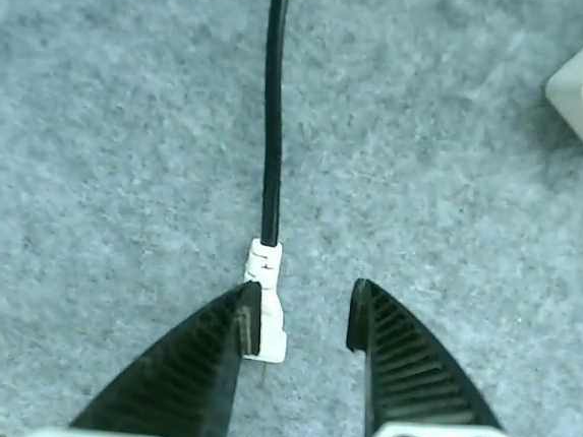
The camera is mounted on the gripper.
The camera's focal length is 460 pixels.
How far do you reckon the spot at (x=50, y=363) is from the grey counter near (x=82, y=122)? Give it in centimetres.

9.1 centimetres

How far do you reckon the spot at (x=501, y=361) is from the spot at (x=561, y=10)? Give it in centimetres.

11.4 centimetres

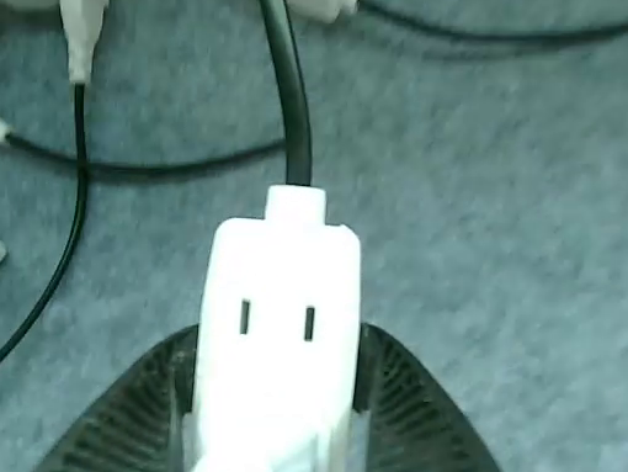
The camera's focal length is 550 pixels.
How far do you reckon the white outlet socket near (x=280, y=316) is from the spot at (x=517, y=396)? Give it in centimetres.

14.1 centimetres

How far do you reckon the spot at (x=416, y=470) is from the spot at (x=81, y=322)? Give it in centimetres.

18.7 centimetres

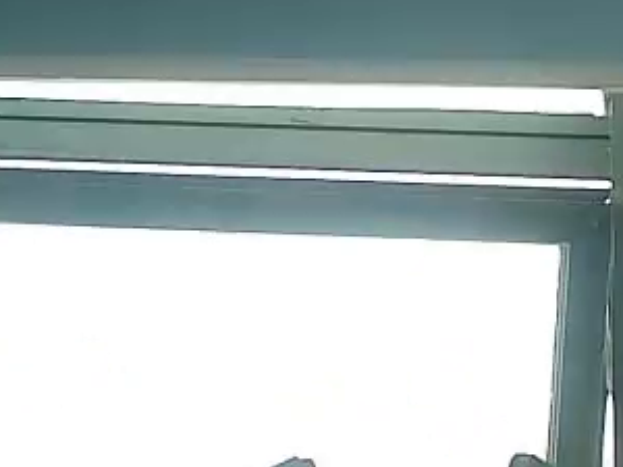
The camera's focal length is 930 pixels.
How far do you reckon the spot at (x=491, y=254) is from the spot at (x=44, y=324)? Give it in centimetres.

47.9 centimetres

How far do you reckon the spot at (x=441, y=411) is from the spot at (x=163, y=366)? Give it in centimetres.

29.7 centimetres

